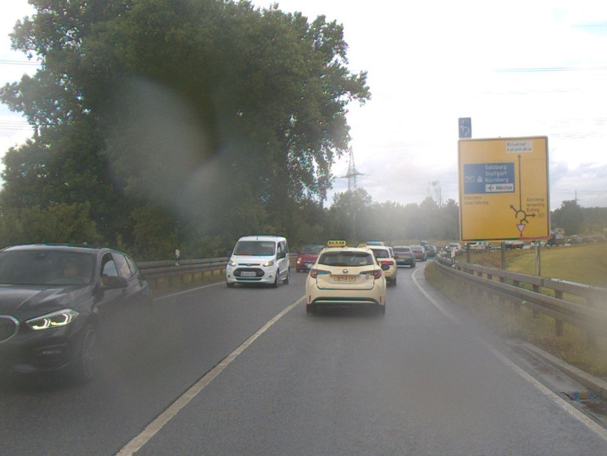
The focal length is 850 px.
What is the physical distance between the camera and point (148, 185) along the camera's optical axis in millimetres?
70475

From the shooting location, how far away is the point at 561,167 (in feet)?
122

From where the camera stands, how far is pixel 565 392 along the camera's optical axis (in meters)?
8.77

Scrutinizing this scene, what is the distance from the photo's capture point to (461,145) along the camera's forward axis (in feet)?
125

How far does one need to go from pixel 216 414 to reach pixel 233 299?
599 inches

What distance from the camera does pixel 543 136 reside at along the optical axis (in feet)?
124

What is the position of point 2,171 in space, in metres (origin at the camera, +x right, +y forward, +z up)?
(-25.74, 74.92, 4.65)

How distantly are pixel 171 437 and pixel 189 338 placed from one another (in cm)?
706

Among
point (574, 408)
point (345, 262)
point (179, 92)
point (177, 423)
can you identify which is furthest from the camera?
point (179, 92)

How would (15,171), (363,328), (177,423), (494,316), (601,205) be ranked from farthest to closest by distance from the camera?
1. (15,171)
2. (601,205)
3. (494,316)
4. (363,328)
5. (177,423)

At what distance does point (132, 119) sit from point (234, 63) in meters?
11.4

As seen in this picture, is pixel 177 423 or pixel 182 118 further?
pixel 182 118

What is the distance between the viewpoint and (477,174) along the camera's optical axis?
3815cm

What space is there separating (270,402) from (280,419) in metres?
0.76

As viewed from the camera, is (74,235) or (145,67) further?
(145,67)

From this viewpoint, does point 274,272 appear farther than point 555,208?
No

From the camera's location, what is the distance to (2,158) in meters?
76.1

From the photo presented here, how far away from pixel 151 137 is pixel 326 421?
66.6 m

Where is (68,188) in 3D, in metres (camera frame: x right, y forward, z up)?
(-20.02, 74.15, 3.18)

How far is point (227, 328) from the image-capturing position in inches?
606

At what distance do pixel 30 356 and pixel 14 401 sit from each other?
475mm

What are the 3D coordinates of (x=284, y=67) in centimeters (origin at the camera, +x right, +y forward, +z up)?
(-155, 6861, 1227)

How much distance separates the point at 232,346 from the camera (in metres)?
12.7
